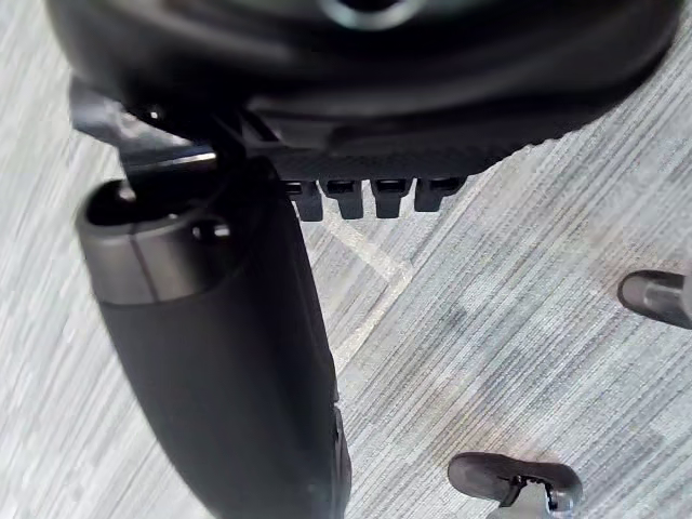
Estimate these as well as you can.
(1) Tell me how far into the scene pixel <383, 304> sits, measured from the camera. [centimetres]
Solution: 60.5 cm
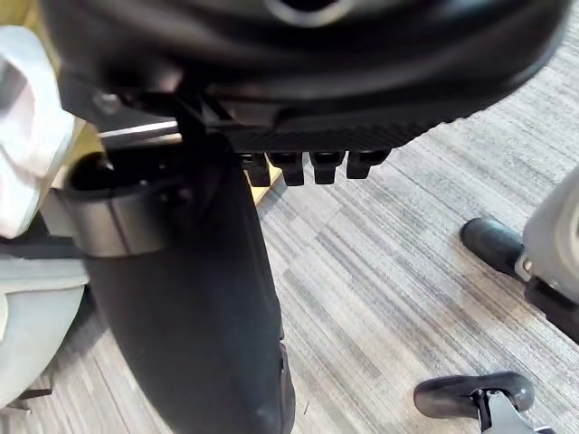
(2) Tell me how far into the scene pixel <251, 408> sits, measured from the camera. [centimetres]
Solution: 6.3 cm
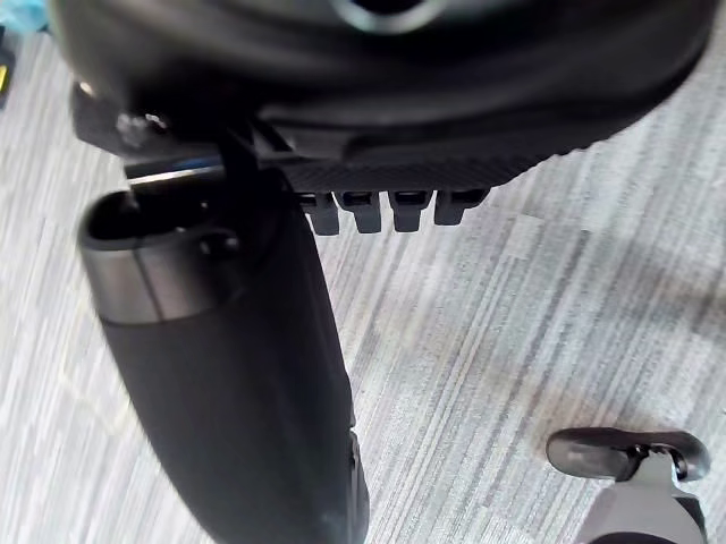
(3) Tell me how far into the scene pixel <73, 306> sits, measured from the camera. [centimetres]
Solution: 116.3 cm
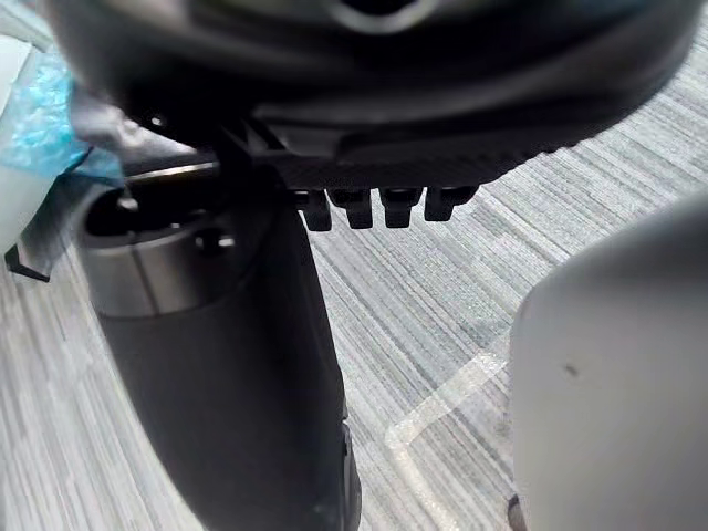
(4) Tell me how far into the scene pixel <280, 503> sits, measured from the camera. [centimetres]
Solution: 6.0 cm
